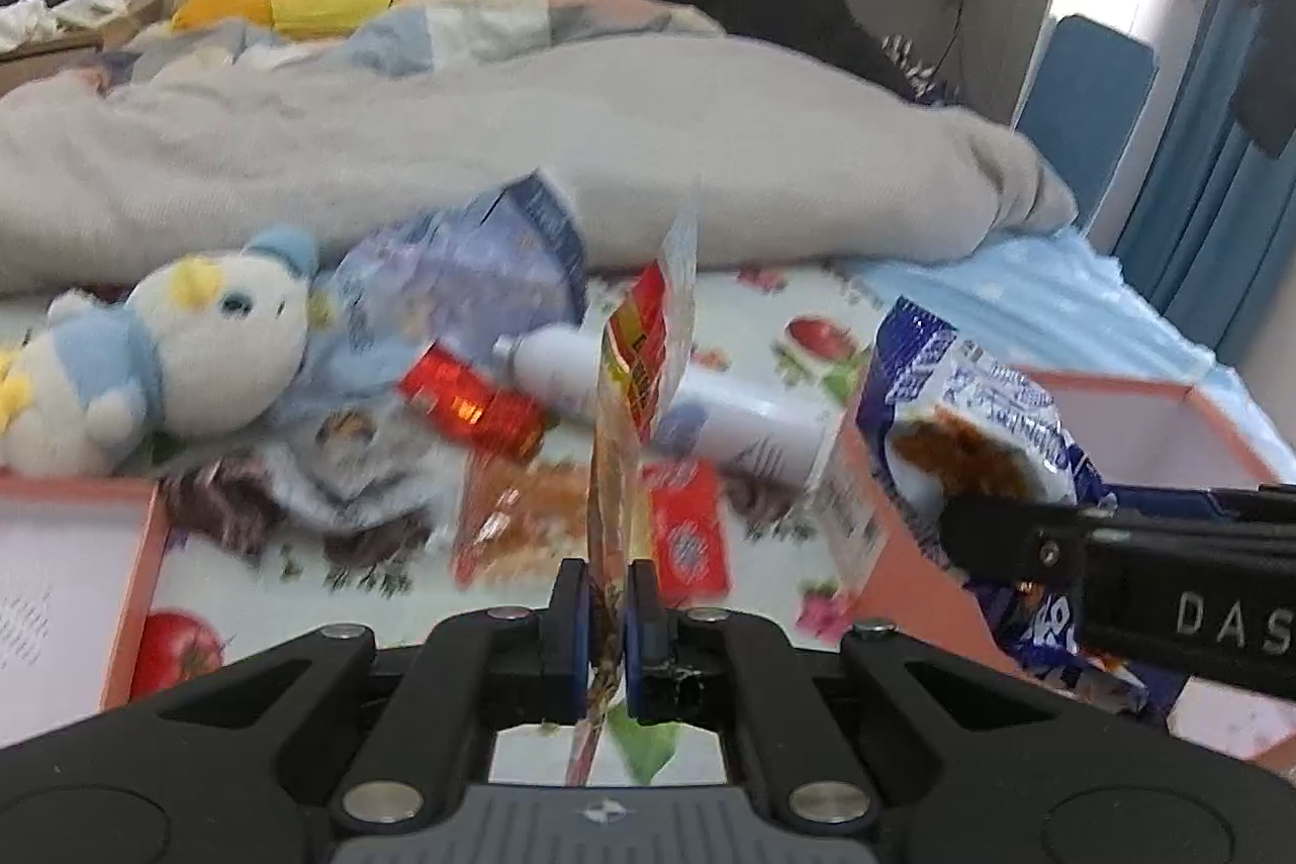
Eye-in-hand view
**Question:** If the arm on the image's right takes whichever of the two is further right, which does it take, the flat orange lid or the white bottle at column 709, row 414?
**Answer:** the white bottle

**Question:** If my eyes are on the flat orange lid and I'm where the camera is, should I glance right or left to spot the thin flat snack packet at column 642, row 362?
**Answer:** right

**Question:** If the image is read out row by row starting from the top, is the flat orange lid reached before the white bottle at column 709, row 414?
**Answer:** no

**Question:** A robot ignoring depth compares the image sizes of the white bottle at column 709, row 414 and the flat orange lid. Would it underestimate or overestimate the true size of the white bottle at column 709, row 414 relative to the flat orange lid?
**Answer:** underestimate

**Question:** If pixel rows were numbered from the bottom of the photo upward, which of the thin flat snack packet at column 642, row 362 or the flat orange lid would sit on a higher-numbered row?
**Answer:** the thin flat snack packet

